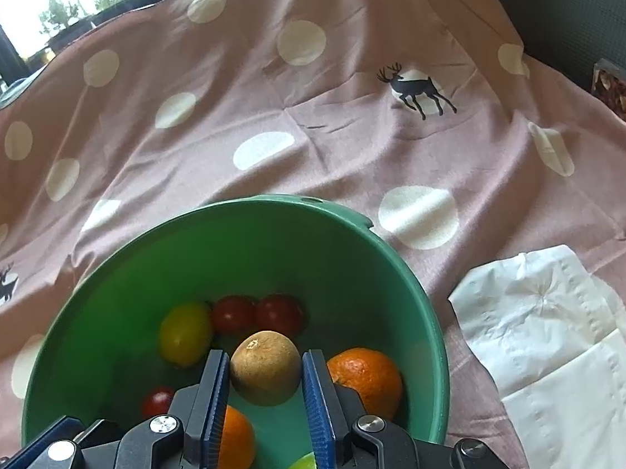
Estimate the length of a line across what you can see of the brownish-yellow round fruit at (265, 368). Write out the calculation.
True size ≈ 2.7 cm
Endpoints: (265, 330), (265, 405)
Apparent size = 405 − 330 = 75 px
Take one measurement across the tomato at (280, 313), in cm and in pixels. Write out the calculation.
True size ≈ 3.0 cm
Endpoints: (256, 307), (304, 320)
Apparent size = √((304 − 256)² + (320 − 307)²) = 50 px
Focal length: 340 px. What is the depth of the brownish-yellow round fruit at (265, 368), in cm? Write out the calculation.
Distance = focal length × true size ÷ apparent size = 340 × 2.7 ÷ 75 = 12.2 cm
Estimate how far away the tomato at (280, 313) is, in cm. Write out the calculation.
Distance = focal length × true size ÷ apparent size = 340 × 3.0 ÷ 50 = 20.4 cm
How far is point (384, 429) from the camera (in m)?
0.076
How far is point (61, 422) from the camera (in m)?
0.132
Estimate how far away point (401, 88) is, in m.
0.331
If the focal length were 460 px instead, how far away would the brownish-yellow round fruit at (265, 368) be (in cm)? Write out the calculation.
Distance = focal length × true size ÷ apparent size = 460 × 2.7 ÷ 75 = 16.6 cm
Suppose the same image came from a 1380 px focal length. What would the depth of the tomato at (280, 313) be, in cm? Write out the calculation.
Distance = focal length × true size ÷ apparent size = 1380 × 3.0 ÷ 50 = 82.8 cm
